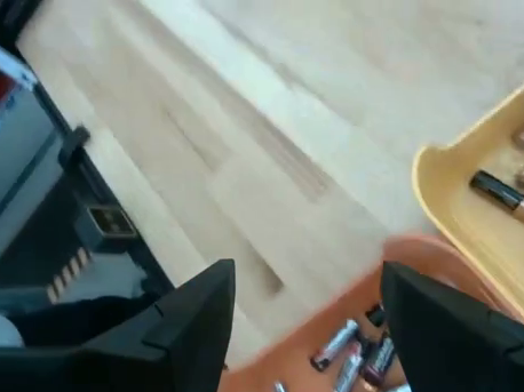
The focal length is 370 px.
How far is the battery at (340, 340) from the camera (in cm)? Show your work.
Real size ≈ 4.9 cm
Edges: (314, 367), (357, 323)
Size in pixels = √((357 - 314)² + (367 - 323)²) = 62 px
Distance = focal length · real size / size in pixels = 370 · 4.9 / 62 = 29.2 cm
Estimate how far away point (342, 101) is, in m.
0.324
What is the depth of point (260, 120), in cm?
35.8
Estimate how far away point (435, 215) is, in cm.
20.3
